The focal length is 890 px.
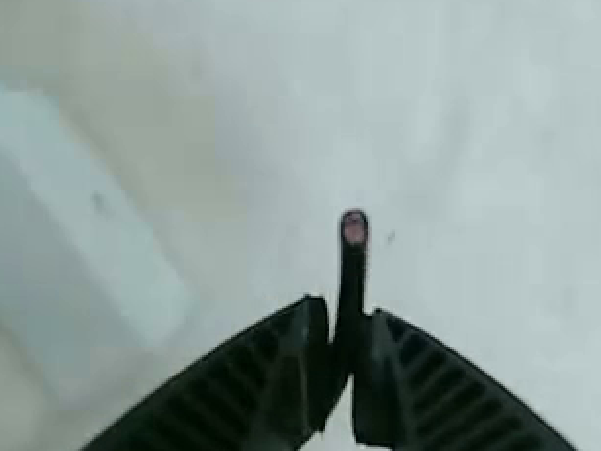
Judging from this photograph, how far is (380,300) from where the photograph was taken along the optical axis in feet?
0.54

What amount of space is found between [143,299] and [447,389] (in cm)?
7.6

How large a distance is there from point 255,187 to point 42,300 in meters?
0.05

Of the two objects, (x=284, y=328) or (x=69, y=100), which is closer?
(x=284, y=328)

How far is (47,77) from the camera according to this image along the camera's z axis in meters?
0.16

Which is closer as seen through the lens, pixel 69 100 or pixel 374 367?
pixel 374 367

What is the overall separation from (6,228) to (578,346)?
10.8cm

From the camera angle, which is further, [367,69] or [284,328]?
[367,69]

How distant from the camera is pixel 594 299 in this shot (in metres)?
0.16

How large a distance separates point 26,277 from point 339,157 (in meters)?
0.06

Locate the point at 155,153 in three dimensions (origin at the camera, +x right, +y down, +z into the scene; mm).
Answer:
(-26, -13, 162)

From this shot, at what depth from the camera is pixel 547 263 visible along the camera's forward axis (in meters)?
0.16

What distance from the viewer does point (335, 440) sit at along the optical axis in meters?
0.17

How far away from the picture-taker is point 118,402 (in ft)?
0.58

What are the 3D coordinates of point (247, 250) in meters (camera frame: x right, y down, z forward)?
(-0.010, 0.004, 0.164)

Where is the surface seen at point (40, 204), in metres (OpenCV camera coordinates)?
(-0.048, -0.004, 0.167)

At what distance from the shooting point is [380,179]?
0.16m

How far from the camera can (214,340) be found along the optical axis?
17.1 centimetres

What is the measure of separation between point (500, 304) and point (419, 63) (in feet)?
0.15

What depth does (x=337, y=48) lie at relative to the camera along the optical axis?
0.500ft

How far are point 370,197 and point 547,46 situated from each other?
0.04 meters
